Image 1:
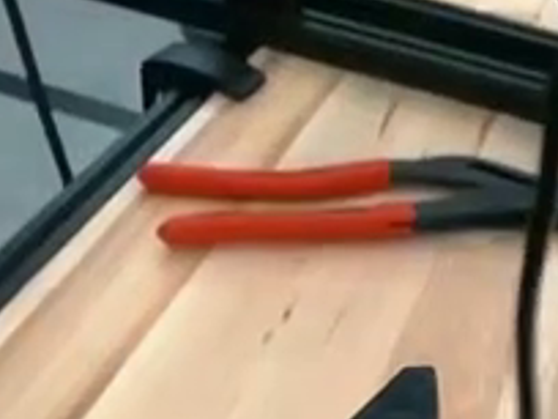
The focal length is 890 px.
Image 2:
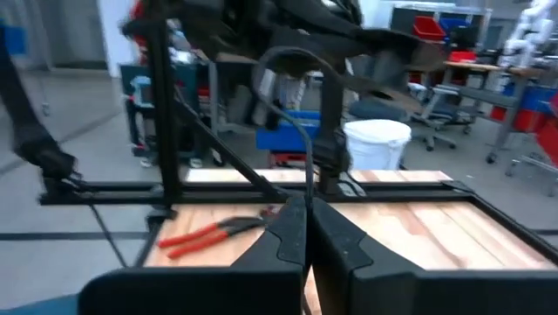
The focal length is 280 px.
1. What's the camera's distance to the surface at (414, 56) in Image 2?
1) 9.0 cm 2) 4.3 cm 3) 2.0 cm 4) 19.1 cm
4
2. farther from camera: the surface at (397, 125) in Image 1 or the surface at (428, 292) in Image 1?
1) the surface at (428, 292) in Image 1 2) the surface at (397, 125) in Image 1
2
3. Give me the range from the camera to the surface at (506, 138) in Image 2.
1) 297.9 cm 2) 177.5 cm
1
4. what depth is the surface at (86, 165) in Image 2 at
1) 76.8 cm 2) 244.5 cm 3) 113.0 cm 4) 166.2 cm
2
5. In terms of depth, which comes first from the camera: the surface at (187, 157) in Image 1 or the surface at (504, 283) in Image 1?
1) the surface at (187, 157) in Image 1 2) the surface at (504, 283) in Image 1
2
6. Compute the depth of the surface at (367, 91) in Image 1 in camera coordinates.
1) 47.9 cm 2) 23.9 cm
1
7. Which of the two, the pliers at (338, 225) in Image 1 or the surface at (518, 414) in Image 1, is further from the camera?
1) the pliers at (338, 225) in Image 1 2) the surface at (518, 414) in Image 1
1
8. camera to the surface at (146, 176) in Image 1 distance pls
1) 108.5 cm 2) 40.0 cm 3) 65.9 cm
2
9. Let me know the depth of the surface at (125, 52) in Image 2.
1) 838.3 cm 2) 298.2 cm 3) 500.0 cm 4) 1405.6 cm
3
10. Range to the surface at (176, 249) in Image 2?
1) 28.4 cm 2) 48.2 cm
2
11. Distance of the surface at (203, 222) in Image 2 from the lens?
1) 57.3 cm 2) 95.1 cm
1
